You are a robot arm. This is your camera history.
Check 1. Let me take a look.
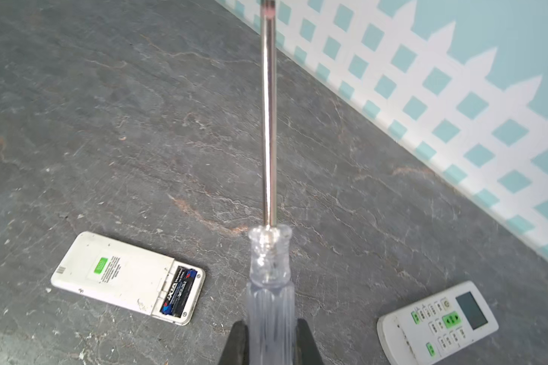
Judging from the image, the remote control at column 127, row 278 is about 14.0 centimetres long.
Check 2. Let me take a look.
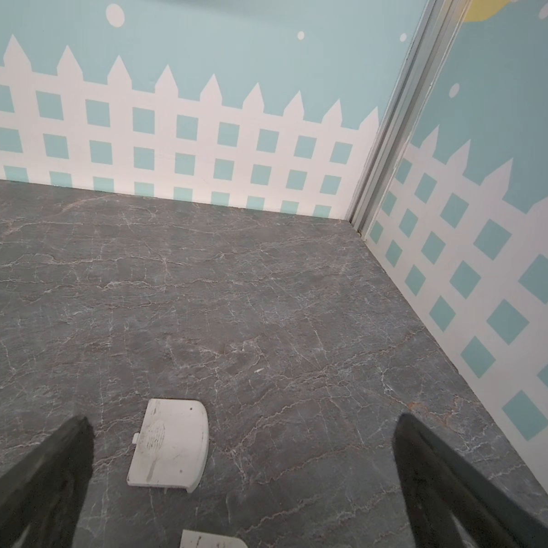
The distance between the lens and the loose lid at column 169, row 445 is 19.1 centimetres.
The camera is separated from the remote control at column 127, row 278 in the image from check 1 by 25.7 centimetres.
